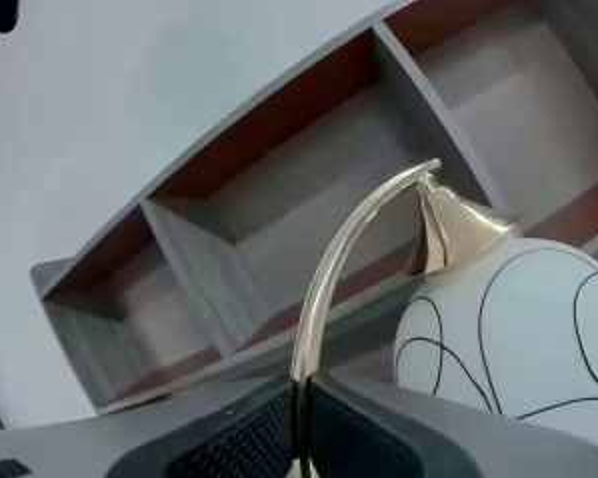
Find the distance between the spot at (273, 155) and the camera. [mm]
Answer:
About 427 millimeters.
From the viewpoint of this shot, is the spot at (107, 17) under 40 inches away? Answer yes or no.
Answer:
Yes
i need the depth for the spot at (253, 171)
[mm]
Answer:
Somewhere near 439 millimeters.
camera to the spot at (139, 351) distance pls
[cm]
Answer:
54.2 centimeters, roughly.
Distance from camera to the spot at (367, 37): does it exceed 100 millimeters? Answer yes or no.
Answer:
Yes
